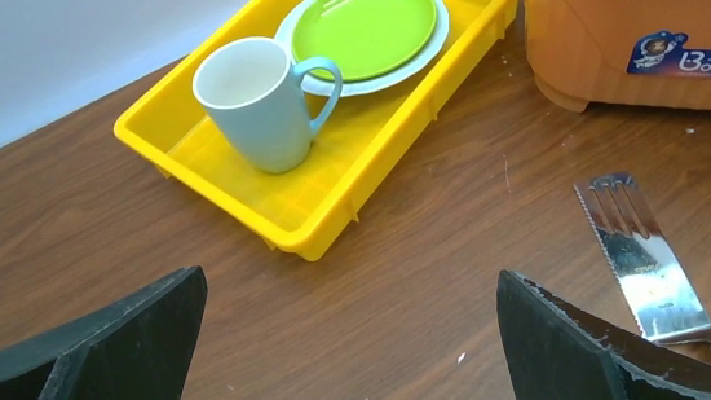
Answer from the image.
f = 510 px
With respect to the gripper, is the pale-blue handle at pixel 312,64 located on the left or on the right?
left
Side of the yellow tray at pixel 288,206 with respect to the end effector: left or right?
left
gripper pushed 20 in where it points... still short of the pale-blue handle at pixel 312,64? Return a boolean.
False
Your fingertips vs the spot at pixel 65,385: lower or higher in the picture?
Higher
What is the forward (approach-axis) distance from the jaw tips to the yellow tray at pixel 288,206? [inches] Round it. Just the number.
9
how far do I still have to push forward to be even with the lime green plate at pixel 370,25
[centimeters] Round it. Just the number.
39
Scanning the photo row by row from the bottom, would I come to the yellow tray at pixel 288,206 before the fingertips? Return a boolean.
False
